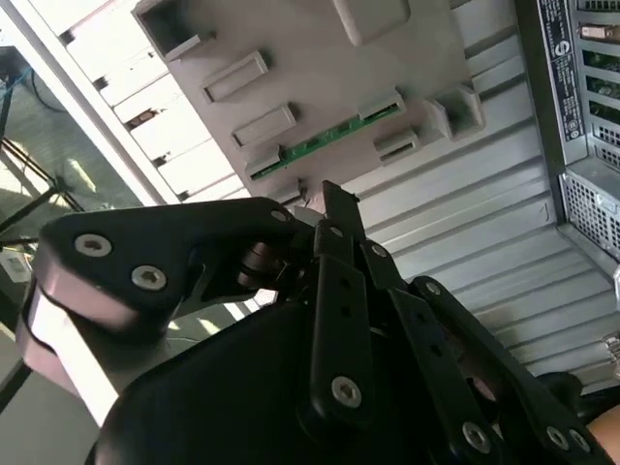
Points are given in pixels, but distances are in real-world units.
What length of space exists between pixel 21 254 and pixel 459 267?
153.8 centimetres

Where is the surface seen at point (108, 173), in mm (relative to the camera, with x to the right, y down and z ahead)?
(-650, -181, 1243)

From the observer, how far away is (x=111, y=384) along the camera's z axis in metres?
0.07

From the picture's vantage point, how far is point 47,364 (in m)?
0.08

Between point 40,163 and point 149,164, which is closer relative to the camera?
point 149,164

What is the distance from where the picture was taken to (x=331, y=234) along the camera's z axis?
0.12 m

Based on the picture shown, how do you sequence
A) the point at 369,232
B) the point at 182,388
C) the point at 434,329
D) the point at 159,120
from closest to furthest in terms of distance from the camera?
the point at 182,388, the point at 434,329, the point at 159,120, the point at 369,232

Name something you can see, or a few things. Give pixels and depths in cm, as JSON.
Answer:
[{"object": "ram", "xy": [325, 141], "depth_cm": 32.2}]

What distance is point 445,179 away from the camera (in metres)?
0.36

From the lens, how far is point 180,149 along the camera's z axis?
1.160ft

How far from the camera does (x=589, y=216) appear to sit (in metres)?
0.34

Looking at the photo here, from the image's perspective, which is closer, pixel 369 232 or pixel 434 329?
pixel 434 329

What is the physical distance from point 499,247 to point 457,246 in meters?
0.04

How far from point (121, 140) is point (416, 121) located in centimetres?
26.4

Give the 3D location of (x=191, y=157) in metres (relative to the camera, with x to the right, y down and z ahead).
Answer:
(-0.109, -0.067, 0.357)

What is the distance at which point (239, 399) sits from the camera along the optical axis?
2.51 inches

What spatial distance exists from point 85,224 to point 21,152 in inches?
56.41

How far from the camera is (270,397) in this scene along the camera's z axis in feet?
0.22
